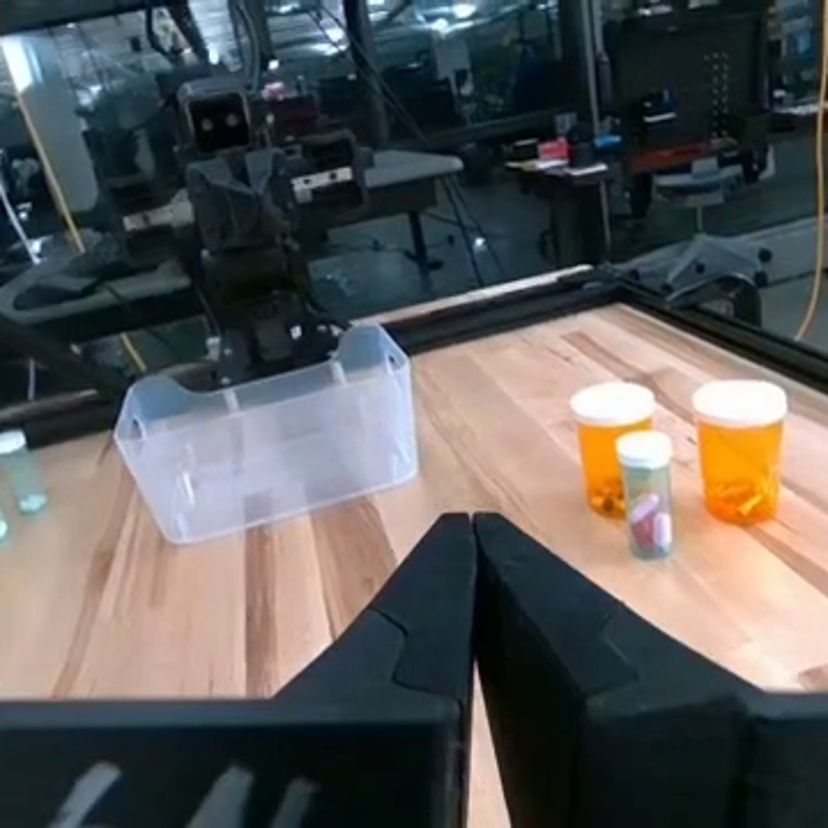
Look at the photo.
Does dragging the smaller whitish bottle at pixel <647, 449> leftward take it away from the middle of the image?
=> No.
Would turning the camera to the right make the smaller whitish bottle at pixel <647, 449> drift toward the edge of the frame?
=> No.
